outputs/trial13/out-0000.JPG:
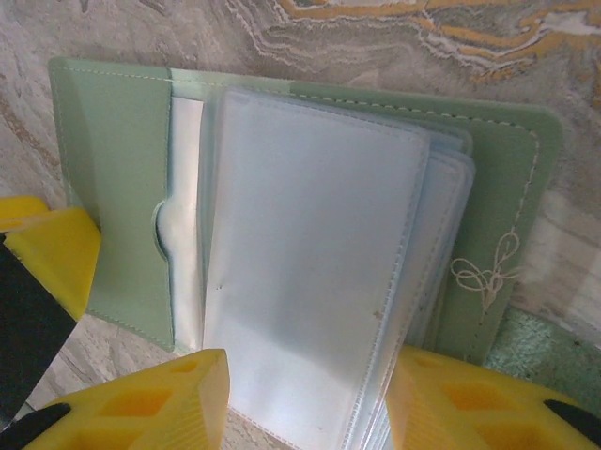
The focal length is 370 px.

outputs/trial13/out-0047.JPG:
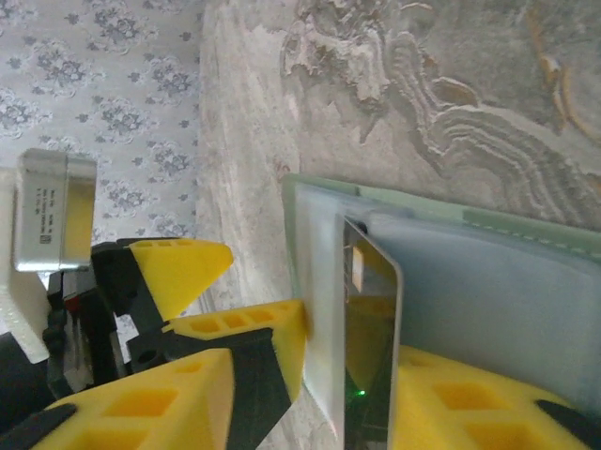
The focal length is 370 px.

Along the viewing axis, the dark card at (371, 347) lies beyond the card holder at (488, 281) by 0.9 inches.
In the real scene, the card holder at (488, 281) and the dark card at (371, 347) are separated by 1.5 inches, point to point.
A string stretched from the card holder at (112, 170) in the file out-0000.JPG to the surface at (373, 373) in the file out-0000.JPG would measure 4.5 inches.
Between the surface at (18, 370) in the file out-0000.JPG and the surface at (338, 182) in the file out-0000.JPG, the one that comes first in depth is the surface at (338, 182) in the file out-0000.JPG.
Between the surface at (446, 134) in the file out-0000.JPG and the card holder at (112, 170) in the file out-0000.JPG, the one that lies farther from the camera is the card holder at (112, 170) in the file out-0000.JPG.
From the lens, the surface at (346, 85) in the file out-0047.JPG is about 5.5 inches away.
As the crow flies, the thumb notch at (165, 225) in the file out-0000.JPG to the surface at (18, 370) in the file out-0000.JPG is 2.3 inches.
